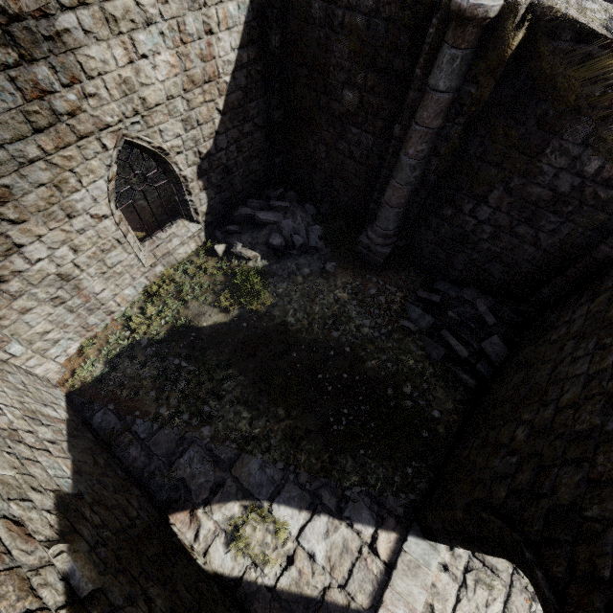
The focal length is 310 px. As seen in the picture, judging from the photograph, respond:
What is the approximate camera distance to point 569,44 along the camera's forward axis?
15.8 feet

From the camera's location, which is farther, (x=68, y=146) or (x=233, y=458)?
(x=233, y=458)

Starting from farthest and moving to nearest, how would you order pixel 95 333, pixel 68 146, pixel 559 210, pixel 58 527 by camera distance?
pixel 95 333, pixel 559 210, pixel 68 146, pixel 58 527

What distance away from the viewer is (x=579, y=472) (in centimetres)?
361

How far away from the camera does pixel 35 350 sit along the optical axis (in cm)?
711

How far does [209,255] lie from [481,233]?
7682mm

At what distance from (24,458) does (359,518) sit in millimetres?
6015

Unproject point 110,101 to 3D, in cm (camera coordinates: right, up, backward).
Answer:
(-353, 370, -552)

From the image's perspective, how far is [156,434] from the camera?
23.6 feet

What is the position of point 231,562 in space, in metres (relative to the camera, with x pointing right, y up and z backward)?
(-1.47, -5.02, -6.00)

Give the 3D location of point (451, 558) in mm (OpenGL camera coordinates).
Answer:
(2968, -5163, -6270)

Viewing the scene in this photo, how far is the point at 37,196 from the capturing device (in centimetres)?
551

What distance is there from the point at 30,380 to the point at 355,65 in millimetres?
9775

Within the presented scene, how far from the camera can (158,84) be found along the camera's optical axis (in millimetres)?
6020

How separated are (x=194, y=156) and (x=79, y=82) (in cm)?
290

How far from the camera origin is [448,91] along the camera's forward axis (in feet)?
18.7

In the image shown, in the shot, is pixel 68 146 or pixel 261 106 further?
pixel 261 106

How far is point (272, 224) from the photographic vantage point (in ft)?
31.8

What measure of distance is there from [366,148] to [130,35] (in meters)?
5.36

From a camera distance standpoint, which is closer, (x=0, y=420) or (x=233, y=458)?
(x=0, y=420)

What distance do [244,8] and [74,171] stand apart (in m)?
4.96

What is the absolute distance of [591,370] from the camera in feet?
15.0

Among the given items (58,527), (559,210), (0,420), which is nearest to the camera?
(58,527)
